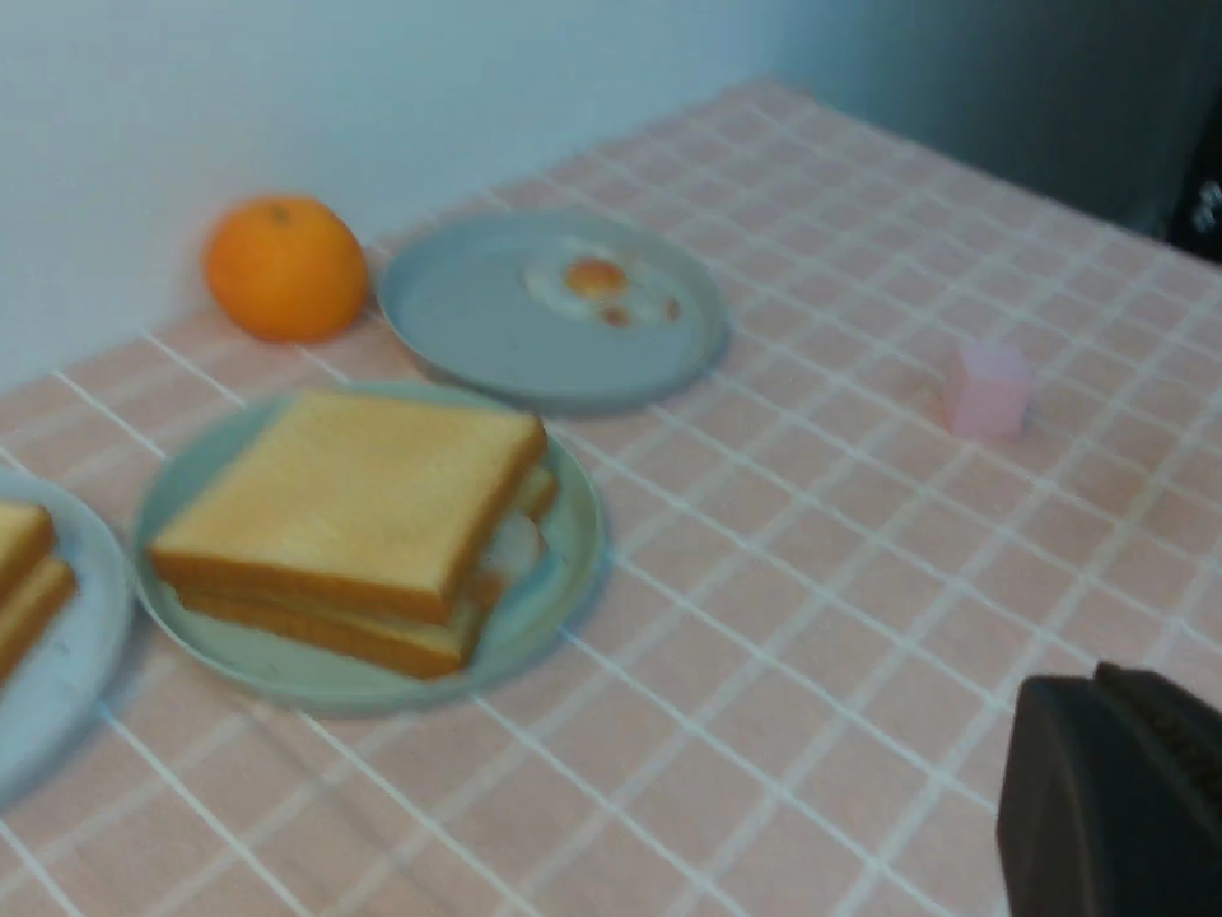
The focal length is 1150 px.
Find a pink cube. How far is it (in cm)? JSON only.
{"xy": [985, 390], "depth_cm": 57.6}
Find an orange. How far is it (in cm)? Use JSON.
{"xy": [284, 259], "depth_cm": 57.2}
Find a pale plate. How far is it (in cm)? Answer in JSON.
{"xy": [41, 715], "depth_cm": 41.0}
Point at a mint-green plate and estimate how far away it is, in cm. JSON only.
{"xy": [295, 673], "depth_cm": 43.5}
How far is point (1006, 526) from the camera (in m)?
0.54
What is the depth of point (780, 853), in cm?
39.7
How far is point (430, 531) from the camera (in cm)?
42.9
